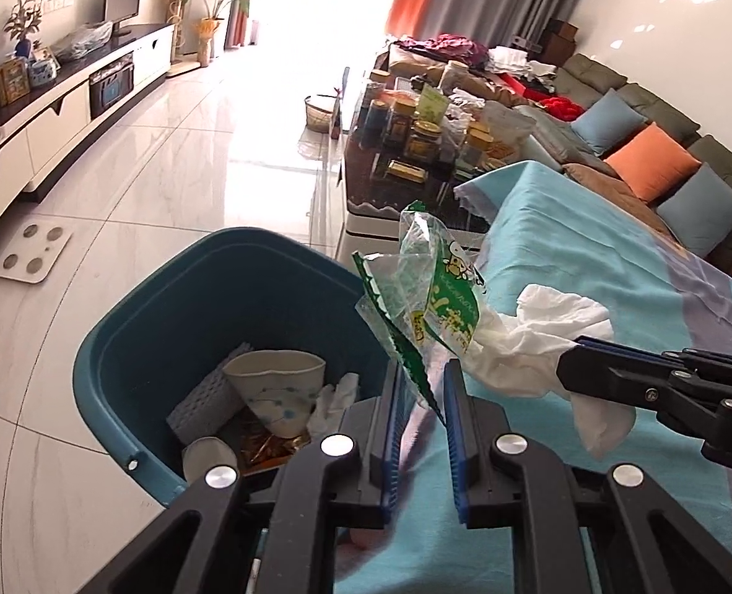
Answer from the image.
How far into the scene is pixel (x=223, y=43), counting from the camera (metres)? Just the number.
2.613
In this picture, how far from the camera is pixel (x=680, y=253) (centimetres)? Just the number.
36.5
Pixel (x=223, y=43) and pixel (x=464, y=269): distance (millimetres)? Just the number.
3533
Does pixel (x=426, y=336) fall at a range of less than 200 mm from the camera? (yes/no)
yes
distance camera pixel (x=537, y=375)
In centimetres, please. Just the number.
13.9
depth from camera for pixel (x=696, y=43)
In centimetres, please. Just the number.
133.8
